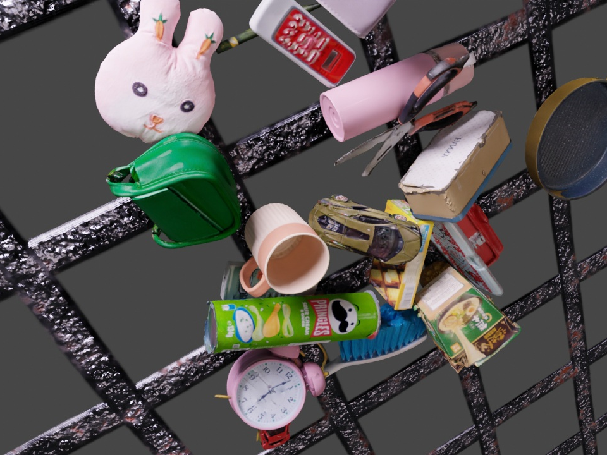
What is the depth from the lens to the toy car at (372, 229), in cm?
78.5
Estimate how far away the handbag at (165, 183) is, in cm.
66.3
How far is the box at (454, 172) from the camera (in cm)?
78.4
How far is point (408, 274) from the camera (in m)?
0.827
